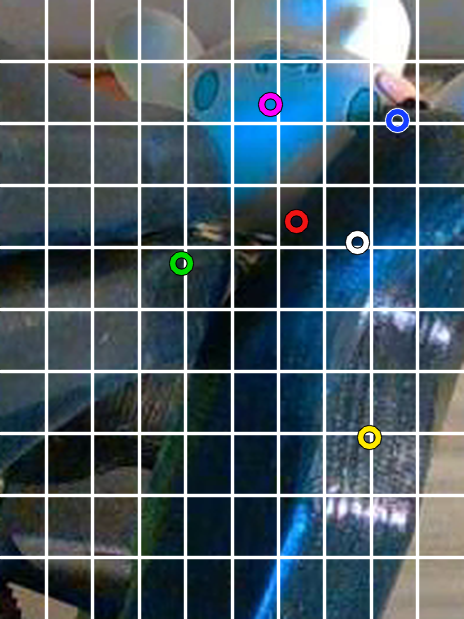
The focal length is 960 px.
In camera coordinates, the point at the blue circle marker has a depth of 0.106 metres.
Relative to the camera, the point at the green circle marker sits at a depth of 0.088 metres.
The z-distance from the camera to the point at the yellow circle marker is 0.094 metres.
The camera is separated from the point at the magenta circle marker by 0.113 metres.
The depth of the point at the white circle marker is 0.094 metres.
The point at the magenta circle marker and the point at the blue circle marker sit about 0.016 metres from each other.
